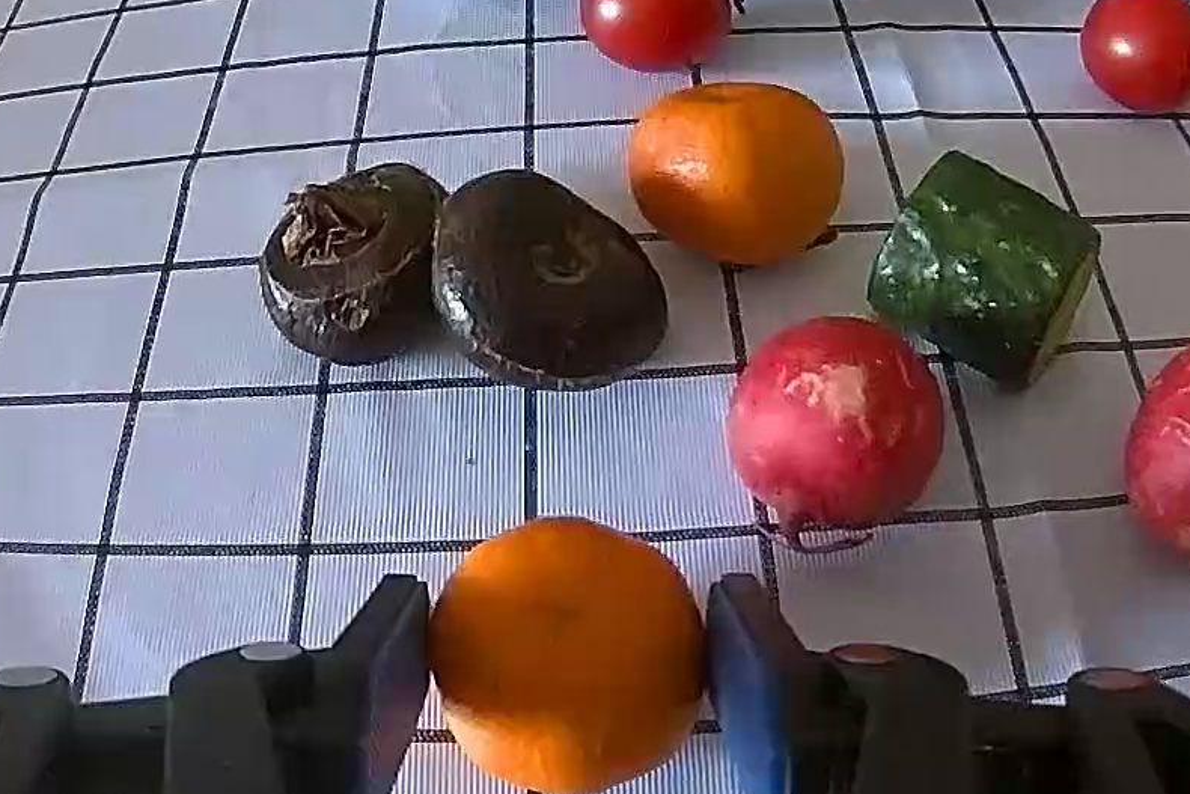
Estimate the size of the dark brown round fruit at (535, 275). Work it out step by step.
Actual span ≈ 4.5 cm
Endpoints: (467, 182), (612, 380)
Span in pixels = √((612 − 467)² + (380 − 182)²) = 245 px
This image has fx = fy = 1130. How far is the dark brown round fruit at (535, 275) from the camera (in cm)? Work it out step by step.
Depth = focal length × actual span / span in pixels = 1130 × 4.5 / 245 = 20.8 cm
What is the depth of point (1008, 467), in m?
0.200
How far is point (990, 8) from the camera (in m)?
0.285
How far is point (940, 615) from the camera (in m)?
0.184
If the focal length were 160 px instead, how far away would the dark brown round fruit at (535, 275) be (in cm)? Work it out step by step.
Depth = focal length × actual span / span in pixels = 160 × 4.5 / 245 = 2.9 cm
